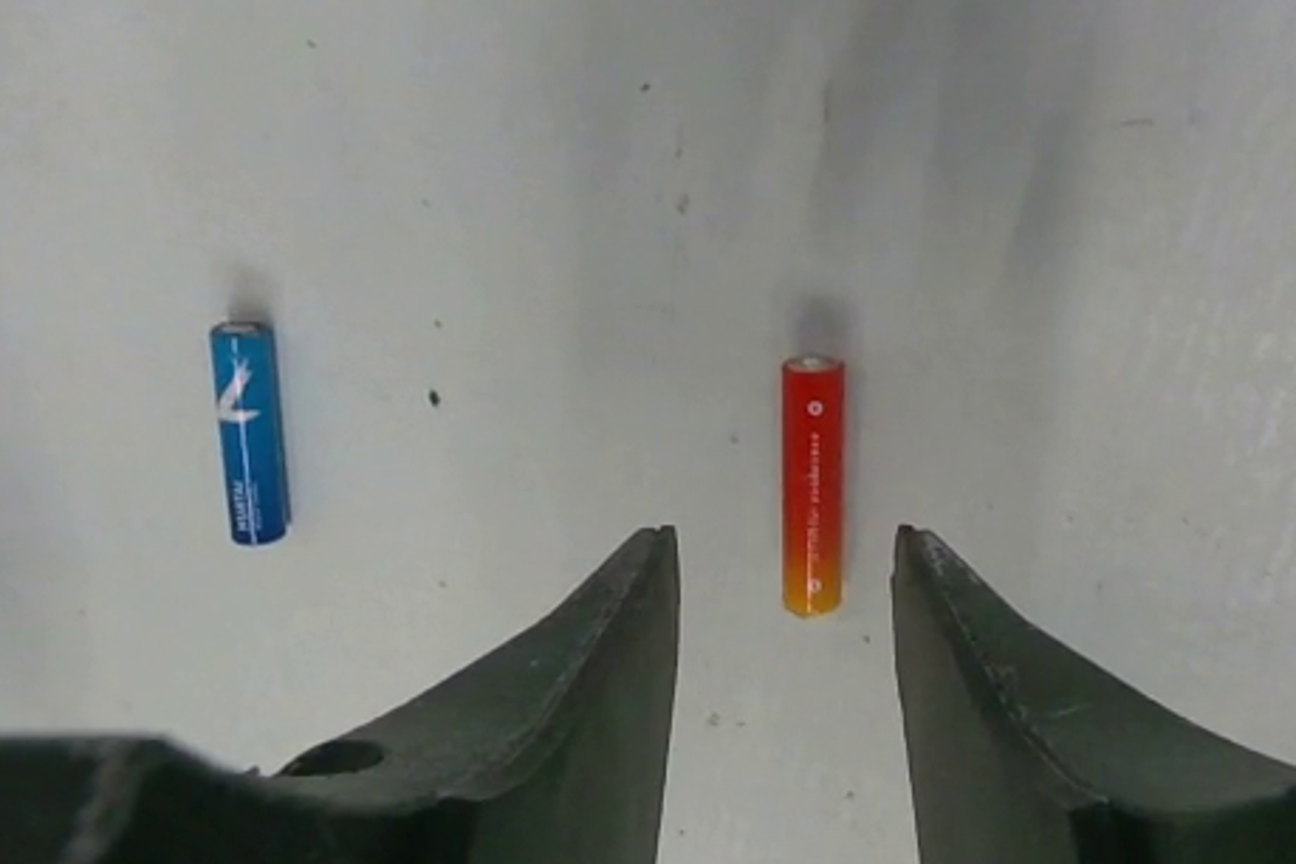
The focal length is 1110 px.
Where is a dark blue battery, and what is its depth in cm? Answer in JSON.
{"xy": [249, 410], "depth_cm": 20.7}
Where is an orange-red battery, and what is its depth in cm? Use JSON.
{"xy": [814, 382], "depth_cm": 17.5}
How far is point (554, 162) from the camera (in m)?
0.184
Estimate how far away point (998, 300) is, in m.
0.172
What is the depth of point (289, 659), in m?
0.233
